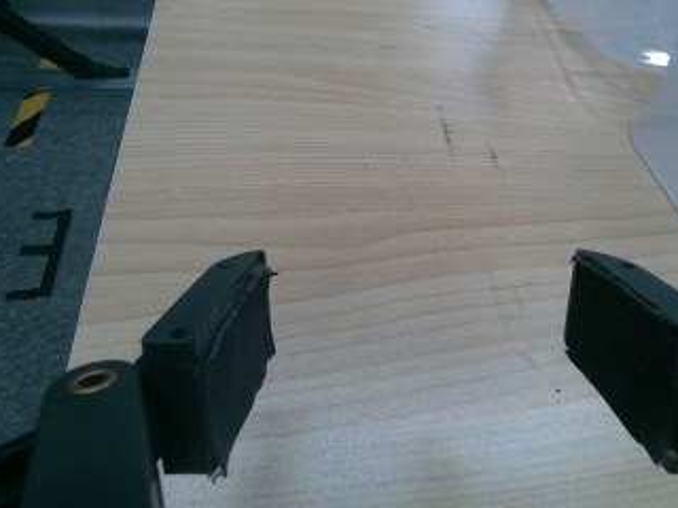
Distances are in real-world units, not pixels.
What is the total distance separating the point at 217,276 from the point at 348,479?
0.080 metres

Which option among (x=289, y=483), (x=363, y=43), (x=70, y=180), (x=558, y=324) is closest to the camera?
(x=289, y=483)

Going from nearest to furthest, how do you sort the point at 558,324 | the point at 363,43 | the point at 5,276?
the point at 558,324 < the point at 363,43 < the point at 5,276

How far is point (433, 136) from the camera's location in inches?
8.77

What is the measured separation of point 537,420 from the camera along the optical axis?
145 mm

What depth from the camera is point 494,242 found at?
0.186m

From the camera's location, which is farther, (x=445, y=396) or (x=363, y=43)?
(x=363, y=43)

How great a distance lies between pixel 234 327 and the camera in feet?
0.259

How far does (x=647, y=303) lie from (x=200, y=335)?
0.073 meters

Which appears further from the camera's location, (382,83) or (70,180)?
(70,180)

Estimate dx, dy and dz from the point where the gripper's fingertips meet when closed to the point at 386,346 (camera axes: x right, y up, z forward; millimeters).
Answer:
(-1, -24, 45)

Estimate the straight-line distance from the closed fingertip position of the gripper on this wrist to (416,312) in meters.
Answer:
0.056

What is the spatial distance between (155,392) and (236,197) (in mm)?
131

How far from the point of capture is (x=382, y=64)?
25.6 cm

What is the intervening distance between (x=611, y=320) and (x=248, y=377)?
69 millimetres

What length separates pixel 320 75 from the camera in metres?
0.246

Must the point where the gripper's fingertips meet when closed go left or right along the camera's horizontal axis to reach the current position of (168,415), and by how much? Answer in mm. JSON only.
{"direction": "left", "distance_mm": 43}

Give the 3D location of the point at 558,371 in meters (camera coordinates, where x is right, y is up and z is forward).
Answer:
(0.076, -0.041, 0.155)

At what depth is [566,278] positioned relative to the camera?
0.584 feet

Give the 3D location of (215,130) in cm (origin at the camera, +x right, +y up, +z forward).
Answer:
(-5.6, 5.7, 21.6)

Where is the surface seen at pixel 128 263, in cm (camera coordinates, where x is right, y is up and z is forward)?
(-7.6, -0.3, 17.1)

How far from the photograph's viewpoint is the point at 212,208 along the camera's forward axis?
0.188 metres

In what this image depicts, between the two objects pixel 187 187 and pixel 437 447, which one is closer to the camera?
pixel 437 447

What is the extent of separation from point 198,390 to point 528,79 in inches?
10.25

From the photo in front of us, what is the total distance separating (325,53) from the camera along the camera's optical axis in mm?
257

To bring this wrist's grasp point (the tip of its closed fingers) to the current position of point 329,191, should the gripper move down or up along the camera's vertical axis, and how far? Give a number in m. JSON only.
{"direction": "up", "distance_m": 0.034}

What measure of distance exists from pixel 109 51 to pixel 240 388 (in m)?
1.434
